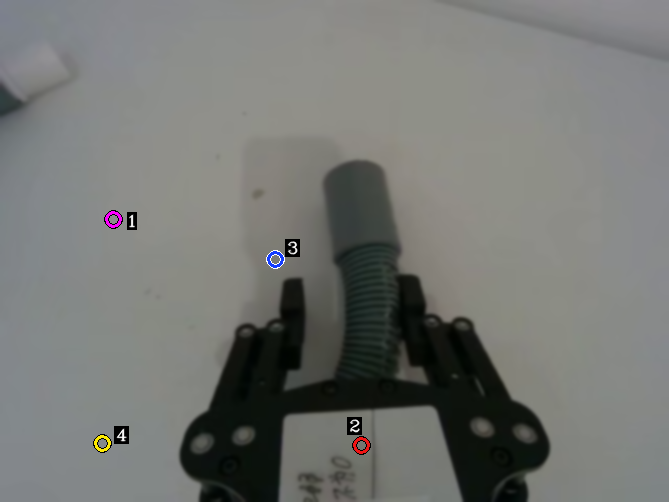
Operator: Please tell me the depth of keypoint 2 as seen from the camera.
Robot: 103 mm
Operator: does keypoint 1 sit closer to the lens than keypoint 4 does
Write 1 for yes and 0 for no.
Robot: 0
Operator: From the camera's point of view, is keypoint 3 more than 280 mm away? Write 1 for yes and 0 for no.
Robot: 0
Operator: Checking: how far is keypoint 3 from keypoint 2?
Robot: 100 mm
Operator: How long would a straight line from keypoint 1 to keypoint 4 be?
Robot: 98 mm
